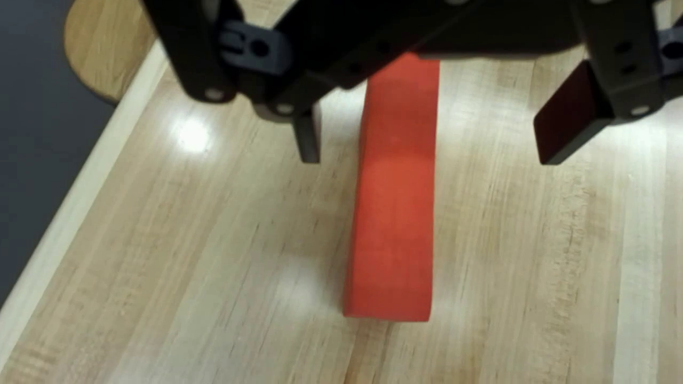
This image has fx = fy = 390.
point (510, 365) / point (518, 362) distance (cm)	0.5
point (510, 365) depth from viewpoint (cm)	20.3
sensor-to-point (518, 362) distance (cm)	20.3
